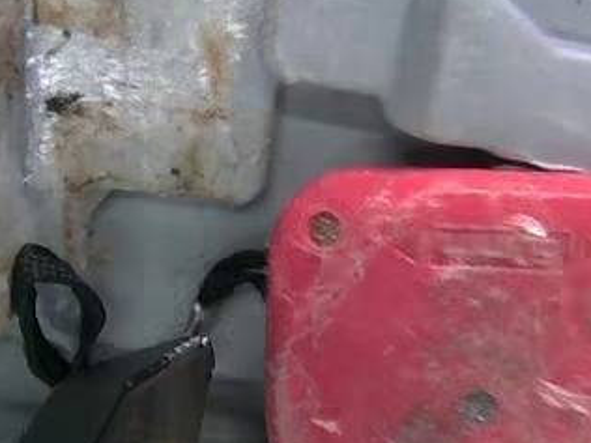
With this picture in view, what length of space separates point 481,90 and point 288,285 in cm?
3.6

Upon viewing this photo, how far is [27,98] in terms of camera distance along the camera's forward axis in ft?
0.312

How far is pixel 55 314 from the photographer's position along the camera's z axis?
107 millimetres

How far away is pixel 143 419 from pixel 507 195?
0.159 feet

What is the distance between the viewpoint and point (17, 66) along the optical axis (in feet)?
0.310

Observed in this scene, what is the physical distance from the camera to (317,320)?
0.296 feet

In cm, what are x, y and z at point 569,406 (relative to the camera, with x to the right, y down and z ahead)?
(3.5, 2.4, 8.9)

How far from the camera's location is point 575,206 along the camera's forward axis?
0.086m

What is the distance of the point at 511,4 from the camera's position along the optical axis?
9.5 centimetres

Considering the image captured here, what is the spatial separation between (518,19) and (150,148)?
5.2 centimetres

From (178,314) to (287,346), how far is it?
1.20 inches

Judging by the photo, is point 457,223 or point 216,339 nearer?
point 457,223

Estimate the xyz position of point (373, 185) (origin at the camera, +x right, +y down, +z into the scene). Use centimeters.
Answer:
(0.9, -0.4, 8.7)

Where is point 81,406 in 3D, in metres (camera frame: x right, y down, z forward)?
(-0.021, 0.019, 0.075)

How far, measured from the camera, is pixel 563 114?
0.097m

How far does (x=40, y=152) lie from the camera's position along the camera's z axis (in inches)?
3.79

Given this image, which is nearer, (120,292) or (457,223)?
(457,223)

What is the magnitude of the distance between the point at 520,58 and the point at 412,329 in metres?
0.038

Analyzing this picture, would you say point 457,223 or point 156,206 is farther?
point 156,206

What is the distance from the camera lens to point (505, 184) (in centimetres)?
8.6
